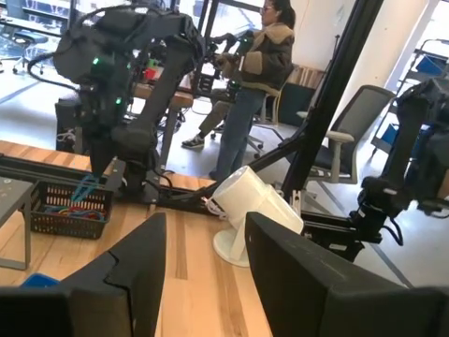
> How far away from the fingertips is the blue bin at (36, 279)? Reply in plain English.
Measured at the fingertips, my distance to the blue bin at (36, 279) is 0.366 meters.
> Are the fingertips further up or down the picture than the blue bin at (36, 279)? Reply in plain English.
The fingertips are further up in the picture.
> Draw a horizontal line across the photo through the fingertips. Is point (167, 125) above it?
Yes.
